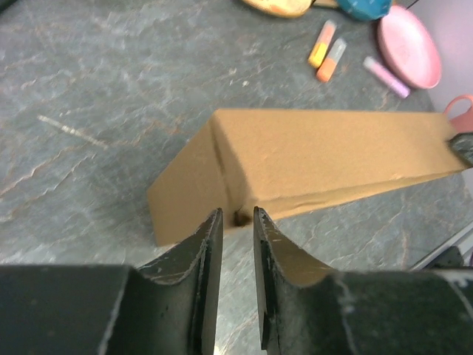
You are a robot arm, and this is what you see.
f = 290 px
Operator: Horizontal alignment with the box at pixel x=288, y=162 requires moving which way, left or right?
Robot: right
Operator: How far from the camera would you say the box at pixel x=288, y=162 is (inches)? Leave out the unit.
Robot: 6.5
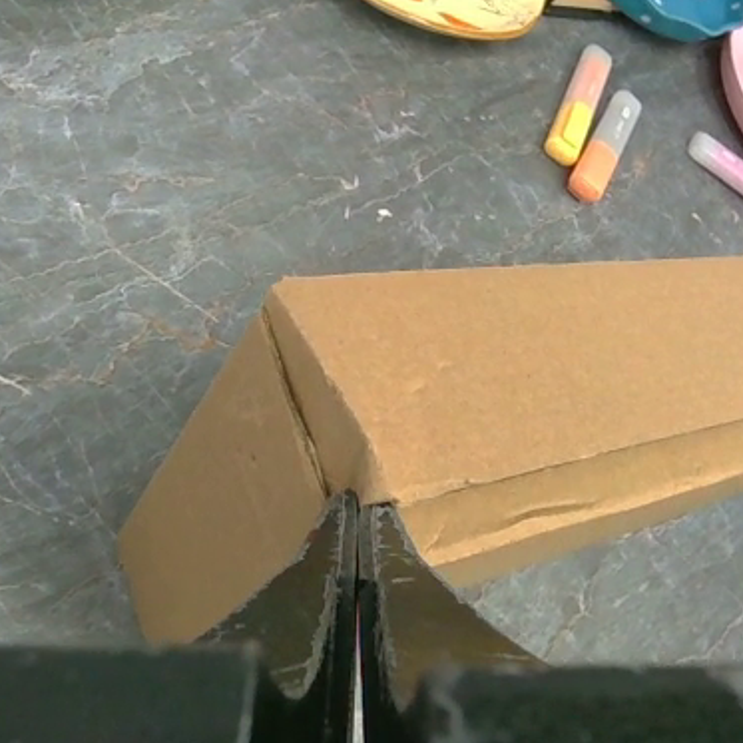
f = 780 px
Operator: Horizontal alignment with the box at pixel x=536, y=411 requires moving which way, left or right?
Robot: right
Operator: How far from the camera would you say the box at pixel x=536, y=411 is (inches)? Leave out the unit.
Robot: 6.6
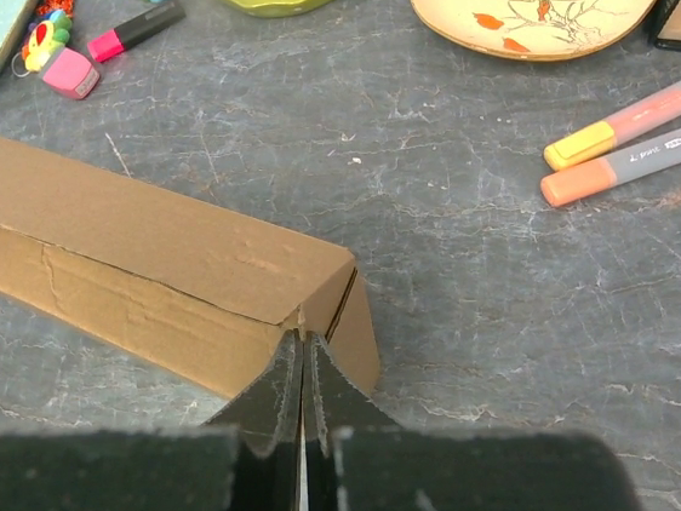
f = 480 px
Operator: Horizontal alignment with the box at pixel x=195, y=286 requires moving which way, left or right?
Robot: left
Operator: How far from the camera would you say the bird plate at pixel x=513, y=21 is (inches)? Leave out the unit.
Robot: 15.3
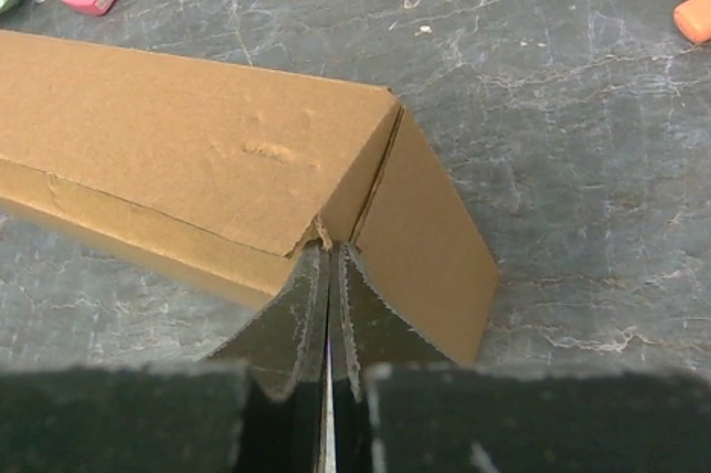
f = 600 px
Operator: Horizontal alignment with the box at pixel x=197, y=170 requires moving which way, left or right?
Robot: left
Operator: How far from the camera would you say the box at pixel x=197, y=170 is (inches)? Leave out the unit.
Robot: 6.3
